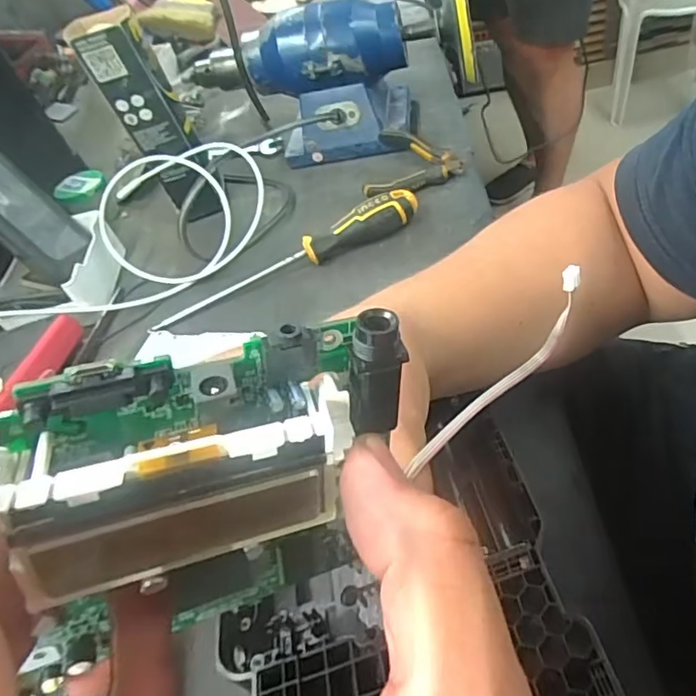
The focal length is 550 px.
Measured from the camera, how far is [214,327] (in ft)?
1.550

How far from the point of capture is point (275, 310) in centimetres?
47.2

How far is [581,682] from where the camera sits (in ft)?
0.712

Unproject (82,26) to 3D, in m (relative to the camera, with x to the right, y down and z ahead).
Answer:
(-0.231, -0.287, 0.492)

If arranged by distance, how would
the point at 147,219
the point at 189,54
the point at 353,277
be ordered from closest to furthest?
the point at 353,277, the point at 147,219, the point at 189,54

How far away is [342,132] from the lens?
568mm

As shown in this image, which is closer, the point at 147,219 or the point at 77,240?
the point at 77,240

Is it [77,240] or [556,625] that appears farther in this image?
[77,240]

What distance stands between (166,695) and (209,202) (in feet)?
1.623

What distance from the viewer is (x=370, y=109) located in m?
0.555

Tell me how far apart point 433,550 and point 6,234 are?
478 mm

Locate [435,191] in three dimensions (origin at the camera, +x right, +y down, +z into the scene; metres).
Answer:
(0.087, -0.155, 0.511)

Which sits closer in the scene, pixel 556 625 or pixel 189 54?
pixel 556 625

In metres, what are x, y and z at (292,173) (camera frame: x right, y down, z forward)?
(-0.058, -0.196, 0.601)

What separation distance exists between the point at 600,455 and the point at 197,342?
38.6 cm

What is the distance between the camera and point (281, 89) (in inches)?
22.24

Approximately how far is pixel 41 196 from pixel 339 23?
0.324m

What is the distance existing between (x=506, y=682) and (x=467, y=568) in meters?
0.020

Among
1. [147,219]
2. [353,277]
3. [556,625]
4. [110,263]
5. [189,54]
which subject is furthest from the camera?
[189,54]

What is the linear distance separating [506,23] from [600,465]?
109.6cm

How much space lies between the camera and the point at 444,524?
12.0 centimetres

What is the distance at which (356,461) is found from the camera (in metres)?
0.132

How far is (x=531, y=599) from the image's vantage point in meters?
0.242
